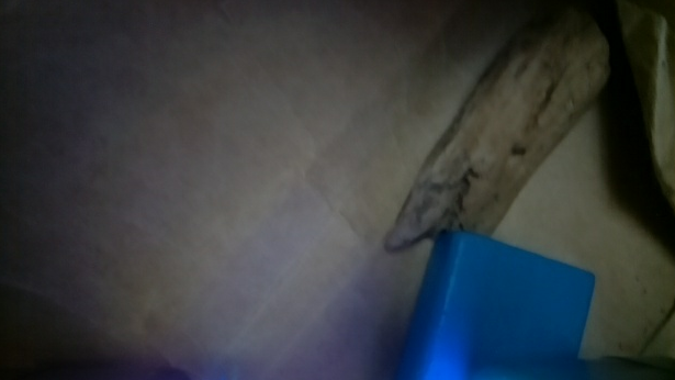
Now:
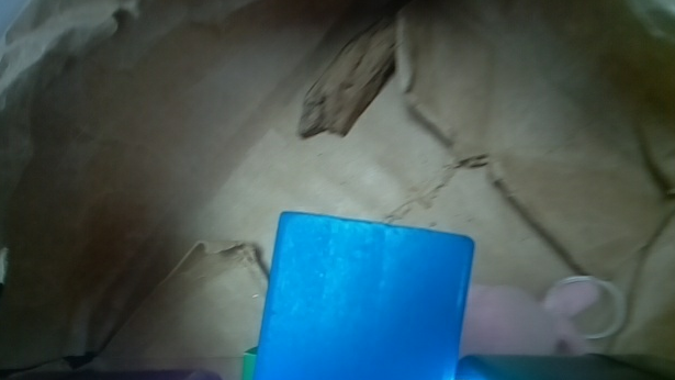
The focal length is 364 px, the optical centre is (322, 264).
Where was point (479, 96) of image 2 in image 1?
out of view
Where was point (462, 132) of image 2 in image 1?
out of view
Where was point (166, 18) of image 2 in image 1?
out of view
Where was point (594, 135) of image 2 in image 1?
out of view
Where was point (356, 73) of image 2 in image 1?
[539, 122]
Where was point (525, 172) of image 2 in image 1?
out of view
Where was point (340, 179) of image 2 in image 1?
hidden
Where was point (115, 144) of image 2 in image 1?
out of view
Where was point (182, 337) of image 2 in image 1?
out of view
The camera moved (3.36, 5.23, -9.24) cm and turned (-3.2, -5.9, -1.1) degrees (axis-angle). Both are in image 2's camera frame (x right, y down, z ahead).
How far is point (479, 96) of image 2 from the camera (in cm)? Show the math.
In image 1: out of view, so can't triangulate
Estimated depth: about 15.5 cm
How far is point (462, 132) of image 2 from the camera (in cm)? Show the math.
In image 1: out of view, so can't triangulate
Estimated depth: about 15.4 cm
